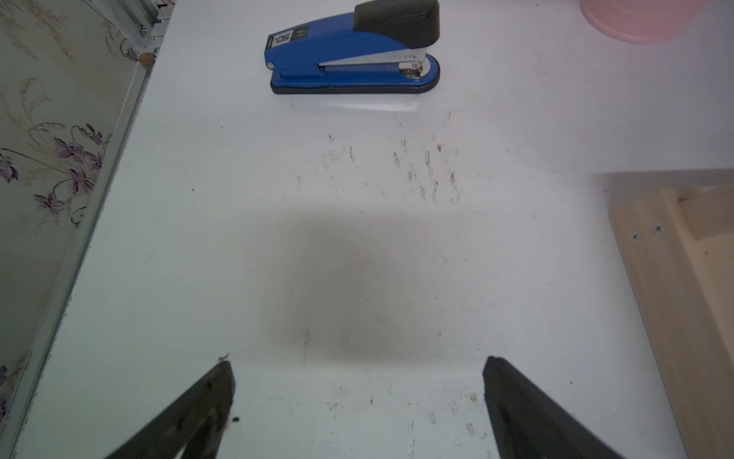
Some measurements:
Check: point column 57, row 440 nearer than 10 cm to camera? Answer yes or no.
no
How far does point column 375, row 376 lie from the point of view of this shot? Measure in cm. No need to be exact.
16
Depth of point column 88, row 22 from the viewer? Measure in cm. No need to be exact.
28
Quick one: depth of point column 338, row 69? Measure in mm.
233
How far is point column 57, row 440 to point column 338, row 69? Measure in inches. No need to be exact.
13
